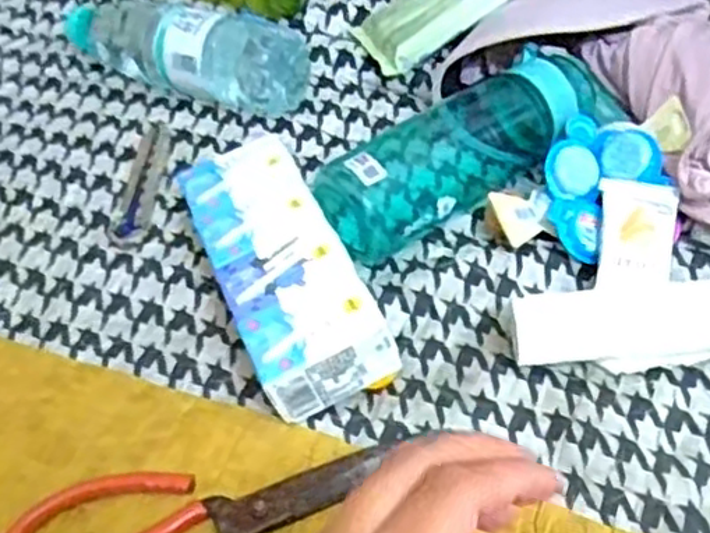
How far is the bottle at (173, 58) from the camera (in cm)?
67.5
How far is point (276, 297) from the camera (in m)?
0.50
